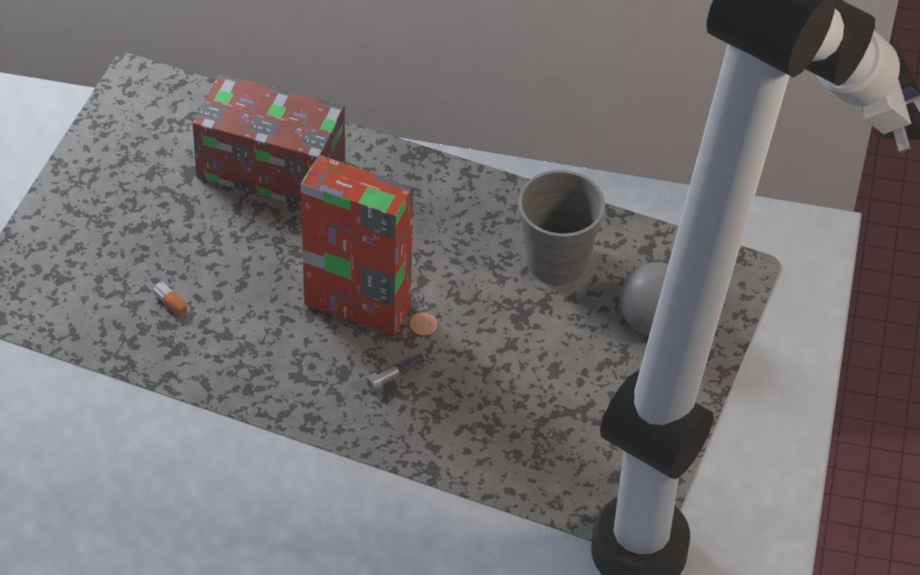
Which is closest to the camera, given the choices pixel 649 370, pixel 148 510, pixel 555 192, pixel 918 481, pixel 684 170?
pixel 649 370

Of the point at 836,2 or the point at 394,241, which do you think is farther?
the point at 394,241

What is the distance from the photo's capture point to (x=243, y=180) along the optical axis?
2617mm

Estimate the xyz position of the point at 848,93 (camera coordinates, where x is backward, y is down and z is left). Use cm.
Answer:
(-229.7, -15.9, -31.9)

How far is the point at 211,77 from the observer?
10.418 feet

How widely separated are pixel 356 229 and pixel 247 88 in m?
0.246

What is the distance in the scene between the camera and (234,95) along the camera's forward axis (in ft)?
8.527

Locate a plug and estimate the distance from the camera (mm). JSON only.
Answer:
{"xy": [170, 299], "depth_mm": 2529}

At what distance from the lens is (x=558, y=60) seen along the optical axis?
304.4 cm

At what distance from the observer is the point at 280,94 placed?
8.536ft

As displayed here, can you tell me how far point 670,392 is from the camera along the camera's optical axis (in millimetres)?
2186

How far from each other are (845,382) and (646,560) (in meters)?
1.238

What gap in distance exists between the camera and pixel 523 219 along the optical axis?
2.511 meters

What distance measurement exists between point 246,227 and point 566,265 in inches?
11.91

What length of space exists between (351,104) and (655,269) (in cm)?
75.4

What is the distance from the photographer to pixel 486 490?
7.954 feet

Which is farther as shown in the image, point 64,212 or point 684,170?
point 684,170

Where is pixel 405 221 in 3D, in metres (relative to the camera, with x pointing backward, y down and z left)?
(-2.429, -0.057, 0.048)
